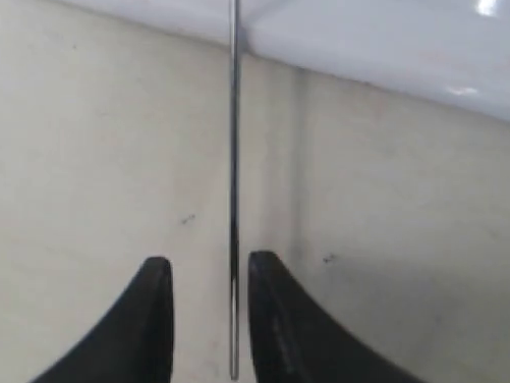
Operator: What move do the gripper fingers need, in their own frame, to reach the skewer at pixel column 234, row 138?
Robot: Right: 0.007 m; up: 0.032 m; forward: 0.026 m.
